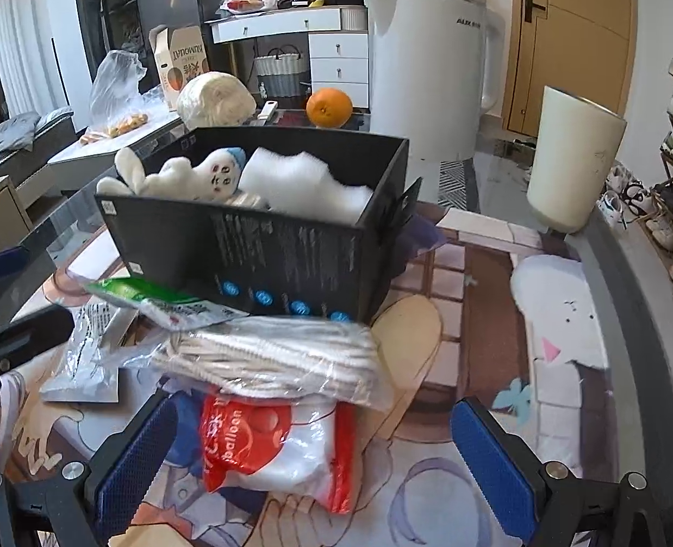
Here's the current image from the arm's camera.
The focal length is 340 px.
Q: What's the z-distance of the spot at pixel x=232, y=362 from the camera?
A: about 12.0 centimeters
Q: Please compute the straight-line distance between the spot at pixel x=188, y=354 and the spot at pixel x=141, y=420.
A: about 4.4 centimeters
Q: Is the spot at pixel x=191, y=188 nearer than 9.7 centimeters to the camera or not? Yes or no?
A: no
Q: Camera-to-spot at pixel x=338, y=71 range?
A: about 168.7 centimeters
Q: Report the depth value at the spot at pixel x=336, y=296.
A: about 15.4 centimeters
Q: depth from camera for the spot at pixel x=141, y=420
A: about 8.0 centimeters
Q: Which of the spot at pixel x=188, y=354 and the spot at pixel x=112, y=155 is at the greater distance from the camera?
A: the spot at pixel x=112, y=155
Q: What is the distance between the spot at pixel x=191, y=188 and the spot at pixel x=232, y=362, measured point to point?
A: about 13.8 centimeters
